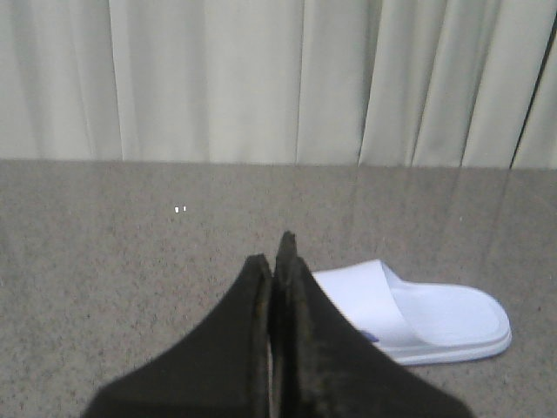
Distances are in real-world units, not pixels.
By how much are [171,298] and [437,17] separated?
0.588m

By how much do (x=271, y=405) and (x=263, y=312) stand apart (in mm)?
20

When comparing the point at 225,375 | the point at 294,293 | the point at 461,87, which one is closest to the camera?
the point at 225,375

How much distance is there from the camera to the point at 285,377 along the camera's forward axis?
8.9cm

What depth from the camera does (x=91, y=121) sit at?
739 millimetres

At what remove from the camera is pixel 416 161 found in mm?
805

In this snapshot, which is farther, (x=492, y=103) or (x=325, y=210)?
(x=492, y=103)

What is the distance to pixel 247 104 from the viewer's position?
2.427 feet

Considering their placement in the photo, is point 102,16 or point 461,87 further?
point 461,87

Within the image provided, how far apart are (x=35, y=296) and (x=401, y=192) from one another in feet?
1.742

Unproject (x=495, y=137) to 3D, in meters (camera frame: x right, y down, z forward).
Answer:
(0.396, -0.096, 0.788)

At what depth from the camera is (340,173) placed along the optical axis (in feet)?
2.503

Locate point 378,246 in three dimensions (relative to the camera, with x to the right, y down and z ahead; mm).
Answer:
(129, 75, 559)

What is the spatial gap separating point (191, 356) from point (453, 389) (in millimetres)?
365

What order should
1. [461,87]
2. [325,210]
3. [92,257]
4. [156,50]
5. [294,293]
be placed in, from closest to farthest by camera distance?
1. [294,293]
2. [92,257]
3. [325,210]
4. [156,50]
5. [461,87]

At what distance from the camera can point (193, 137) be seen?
0.764 metres

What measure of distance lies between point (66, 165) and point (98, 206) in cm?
17.8

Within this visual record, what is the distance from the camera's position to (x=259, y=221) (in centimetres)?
60.5

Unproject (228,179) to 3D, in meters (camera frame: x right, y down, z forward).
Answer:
(-0.086, -0.017, 0.722)

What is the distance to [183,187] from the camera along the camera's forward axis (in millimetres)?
693

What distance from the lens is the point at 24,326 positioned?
1.370 ft

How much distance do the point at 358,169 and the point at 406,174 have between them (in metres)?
0.085
